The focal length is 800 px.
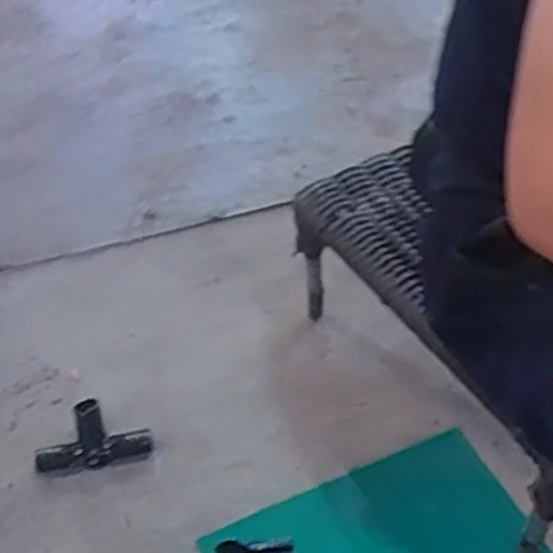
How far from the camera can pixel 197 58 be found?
1417 millimetres

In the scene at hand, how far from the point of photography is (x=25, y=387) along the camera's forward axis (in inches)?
37.06

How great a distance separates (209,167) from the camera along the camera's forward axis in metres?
1.217

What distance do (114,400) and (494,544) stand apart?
1.454 ft

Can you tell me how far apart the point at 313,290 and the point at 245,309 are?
0.107m

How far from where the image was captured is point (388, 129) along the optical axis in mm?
1313

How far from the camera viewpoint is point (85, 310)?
1.018m

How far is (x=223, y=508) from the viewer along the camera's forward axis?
84.2cm

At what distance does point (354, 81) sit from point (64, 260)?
0.592m

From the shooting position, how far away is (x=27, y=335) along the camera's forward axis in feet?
3.257

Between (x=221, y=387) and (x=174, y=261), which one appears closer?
(x=221, y=387)

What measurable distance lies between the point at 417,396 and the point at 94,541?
0.398 m

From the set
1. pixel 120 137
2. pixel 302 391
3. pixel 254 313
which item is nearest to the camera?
pixel 302 391

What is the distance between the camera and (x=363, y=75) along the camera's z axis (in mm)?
1384

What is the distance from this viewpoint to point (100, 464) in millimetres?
871

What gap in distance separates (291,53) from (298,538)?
88.8cm

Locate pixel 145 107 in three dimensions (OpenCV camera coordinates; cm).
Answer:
(-21.8, -28.0, 132.3)

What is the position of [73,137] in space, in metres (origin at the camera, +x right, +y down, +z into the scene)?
(-0.326, -0.224, 1.268)

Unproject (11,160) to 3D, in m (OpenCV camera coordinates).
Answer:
(-0.415, -0.182, 1.230)

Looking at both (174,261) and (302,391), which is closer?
(302,391)

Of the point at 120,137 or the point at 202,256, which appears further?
the point at 120,137

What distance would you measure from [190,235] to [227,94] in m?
0.327

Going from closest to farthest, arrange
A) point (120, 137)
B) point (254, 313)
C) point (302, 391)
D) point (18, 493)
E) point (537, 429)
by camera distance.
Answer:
point (537, 429) → point (18, 493) → point (302, 391) → point (254, 313) → point (120, 137)
